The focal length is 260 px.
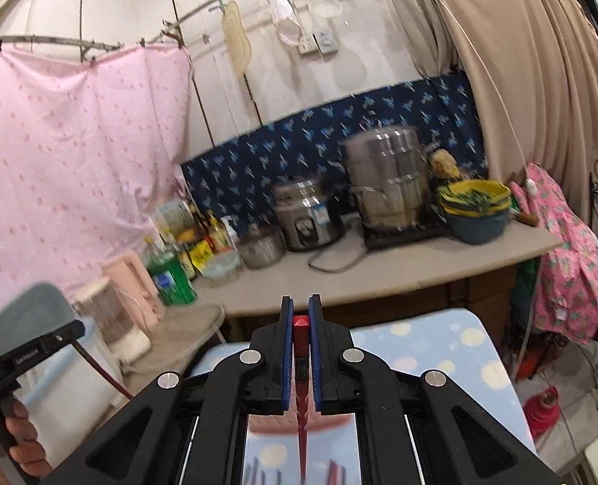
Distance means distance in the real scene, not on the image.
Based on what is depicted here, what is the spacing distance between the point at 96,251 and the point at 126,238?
16.2 centimetres

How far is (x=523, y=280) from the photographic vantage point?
662 millimetres

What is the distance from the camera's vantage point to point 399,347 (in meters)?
0.479

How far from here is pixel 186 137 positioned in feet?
4.126

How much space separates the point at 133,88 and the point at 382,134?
41.98 inches

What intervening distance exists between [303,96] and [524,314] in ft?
4.319

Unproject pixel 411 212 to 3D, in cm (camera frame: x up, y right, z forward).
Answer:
(9.3, 35.2, 77.8)

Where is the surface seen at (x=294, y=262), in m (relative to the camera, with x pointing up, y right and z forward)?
(-0.072, -0.018, 0.951)

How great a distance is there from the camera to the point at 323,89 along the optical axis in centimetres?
108.5

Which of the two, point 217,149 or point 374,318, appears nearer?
point 374,318

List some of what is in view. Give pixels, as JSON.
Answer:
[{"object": "bright red chopstick", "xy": [302, 431]}]

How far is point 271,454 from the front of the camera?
33.2 cm

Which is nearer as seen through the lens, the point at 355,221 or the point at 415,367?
the point at 415,367

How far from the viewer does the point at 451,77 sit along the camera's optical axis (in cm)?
82.7

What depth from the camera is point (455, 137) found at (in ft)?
2.901

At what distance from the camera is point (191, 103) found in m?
1.202

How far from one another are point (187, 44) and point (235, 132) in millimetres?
631

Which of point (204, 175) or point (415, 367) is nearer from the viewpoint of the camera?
point (415, 367)
